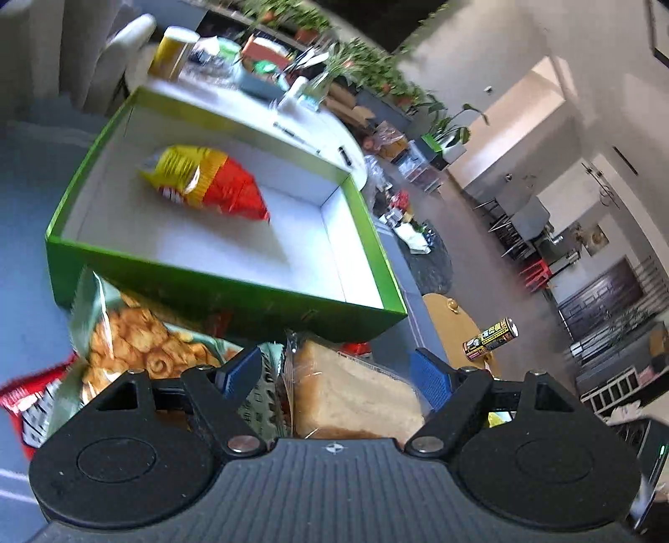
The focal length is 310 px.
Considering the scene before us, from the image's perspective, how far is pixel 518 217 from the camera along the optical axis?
10.878 ft

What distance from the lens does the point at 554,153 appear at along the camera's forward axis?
3483mm

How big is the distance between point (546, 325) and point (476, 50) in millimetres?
3586

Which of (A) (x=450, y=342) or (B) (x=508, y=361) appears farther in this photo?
(B) (x=508, y=361)

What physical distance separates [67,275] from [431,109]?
9.570 feet

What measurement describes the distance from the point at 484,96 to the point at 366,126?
1.596 m

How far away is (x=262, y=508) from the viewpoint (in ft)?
0.145

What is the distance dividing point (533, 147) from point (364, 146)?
270.3cm

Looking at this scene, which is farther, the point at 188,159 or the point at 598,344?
the point at 598,344

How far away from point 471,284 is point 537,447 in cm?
247.5

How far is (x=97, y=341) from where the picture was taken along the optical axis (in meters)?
0.111

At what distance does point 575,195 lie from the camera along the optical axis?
12.330 ft

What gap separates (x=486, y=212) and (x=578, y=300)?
242.8 centimetres

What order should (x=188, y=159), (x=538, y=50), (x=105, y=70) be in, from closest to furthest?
(x=188, y=159) → (x=105, y=70) → (x=538, y=50)

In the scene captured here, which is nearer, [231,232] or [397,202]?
[231,232]

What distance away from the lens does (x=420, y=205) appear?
2.426 meters

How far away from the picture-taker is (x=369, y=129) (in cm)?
218.8

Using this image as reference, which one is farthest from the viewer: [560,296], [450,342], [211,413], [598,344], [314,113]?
[560,296]

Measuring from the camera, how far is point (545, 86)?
268.9 centimetres

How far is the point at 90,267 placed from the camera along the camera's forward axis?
4.87 inches

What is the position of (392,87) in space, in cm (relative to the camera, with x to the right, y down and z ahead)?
(45.9, -149.6, 209.8)

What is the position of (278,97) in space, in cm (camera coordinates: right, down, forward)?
(-14.8, -48.6, 73.1)

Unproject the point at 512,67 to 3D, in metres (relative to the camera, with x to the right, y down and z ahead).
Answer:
(1.815, -2.146, 2.259)
